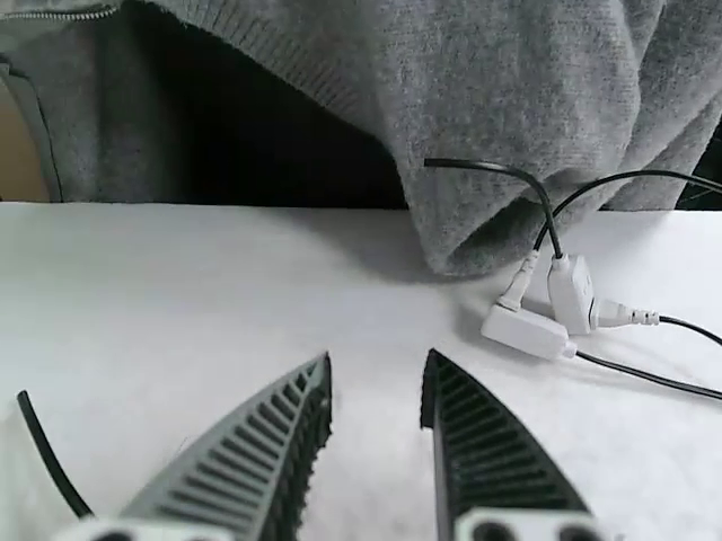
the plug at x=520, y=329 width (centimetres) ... 2.2
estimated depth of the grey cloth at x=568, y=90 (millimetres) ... 261
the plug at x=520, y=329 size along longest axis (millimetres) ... 49
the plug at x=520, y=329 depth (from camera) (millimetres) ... 281
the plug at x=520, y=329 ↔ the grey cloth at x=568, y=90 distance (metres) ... 0.127
